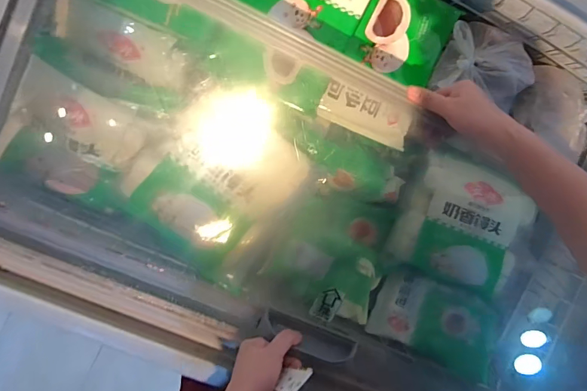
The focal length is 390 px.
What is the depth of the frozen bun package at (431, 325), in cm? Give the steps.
Endpoints: (376, 293), (493, 349)
Actual size ≈ 25.5 cm
Size in pixels = √((493 - 376)² + (349 - 293)²) = 130 px
Depth = focal length · actual size / size in pixels = 390 · 25.5 / 130 = 76.5 cm
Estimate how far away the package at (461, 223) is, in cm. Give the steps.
Endpoints: (399, 201), (527, 248)
Actual size ≈ 27.6 cm
Size in pixels = √((527 - 399)² + (248 - 201)²) = 136 px
Depth = focal length · actual size / size in pixels = 390 · 27.6 / 136 = 79.1 cm
